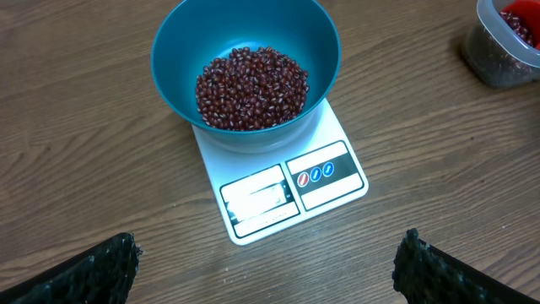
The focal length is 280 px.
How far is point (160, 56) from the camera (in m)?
0.25
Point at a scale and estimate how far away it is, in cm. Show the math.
Position in the image: (283, 181)
Edge pixels: (212, 187), (348, 139)
Apparent span = √((348 − 212)² + (187 − 139)²) = 144 px
Real span ≈ 15.1 cm
Distance from the camera = focal length × real span / apparent span = 280 × 15.1 / 144 = 29.4 cm
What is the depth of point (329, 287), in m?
0.27
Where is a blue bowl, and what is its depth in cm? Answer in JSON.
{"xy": [208, 26], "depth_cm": 28.9}
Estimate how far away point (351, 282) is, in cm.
26.6
